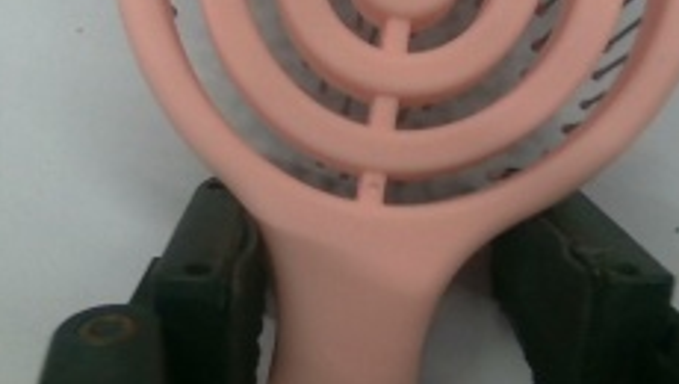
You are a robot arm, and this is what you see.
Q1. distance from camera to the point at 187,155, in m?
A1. 0.111 meters

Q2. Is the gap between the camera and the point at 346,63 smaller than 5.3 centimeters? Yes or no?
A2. No

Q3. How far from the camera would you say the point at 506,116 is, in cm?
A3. 7.4 centimeters

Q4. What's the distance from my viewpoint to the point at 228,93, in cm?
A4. 9.7 centimeters

